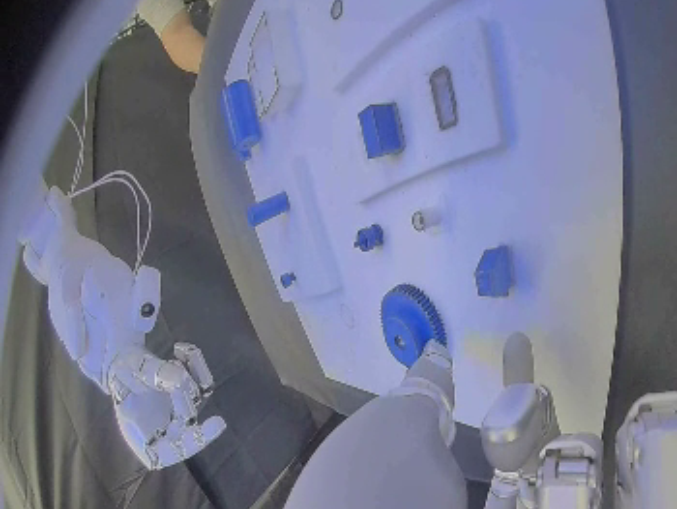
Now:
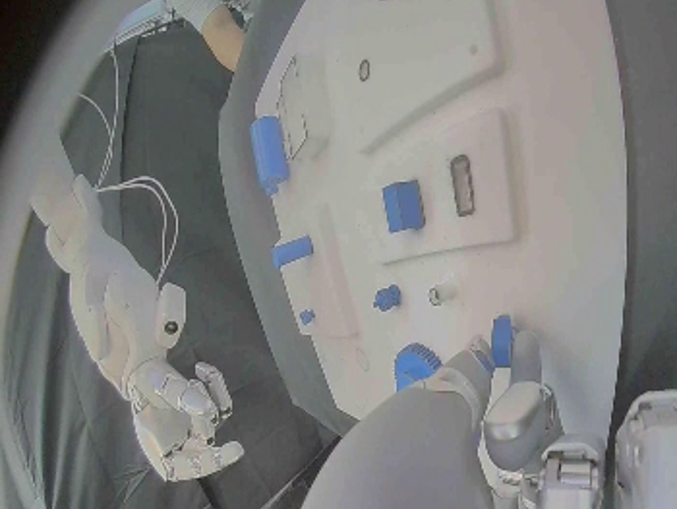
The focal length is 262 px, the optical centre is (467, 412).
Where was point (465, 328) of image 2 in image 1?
[453, 256]
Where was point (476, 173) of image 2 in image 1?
[458, 82]
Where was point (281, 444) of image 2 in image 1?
[274, 429]
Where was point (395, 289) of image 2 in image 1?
[377, 228]
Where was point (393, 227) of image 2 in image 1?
[372, 154]
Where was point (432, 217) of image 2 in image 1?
[412, 137]
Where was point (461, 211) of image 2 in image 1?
[443, 125]
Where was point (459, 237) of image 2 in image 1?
[442, 152]
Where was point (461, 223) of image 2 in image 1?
[444, 137]
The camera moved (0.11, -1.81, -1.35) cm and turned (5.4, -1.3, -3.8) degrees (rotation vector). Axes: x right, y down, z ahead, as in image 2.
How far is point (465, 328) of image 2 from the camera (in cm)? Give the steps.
Same point in image 1: (453, 256)
Lens distortion: too large to triangulate
Depth by eye: about 16.5 cm
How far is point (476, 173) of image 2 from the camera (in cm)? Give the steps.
Same point in image 1: (458, 82)
Lens distortion: too large to triangulate
Depth by eye: about 10.6 cm
